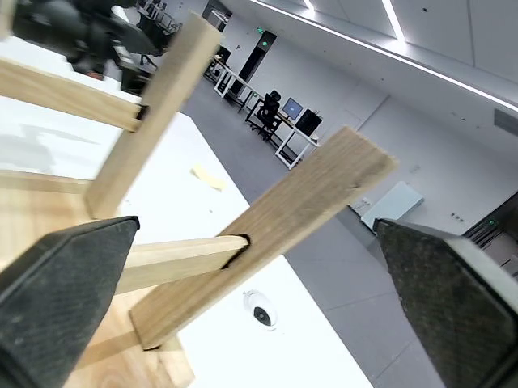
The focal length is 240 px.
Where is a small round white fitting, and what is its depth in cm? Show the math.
Position in the image: (259, 312)
Endpoints: (246, 291), (276, 327)
Apparent span = √((276 - 246)² + (327 - 291)²) = 47 px
Physical span ≈ 5.9 cm
Depth = focal length · physical span / apparent span = 240 · 5.9 / 47 = 30.1 cm
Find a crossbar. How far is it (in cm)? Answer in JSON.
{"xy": [182, 253], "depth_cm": 13.9}
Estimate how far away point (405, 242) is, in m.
0.076
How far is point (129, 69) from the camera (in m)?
0.258
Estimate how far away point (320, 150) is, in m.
0.169
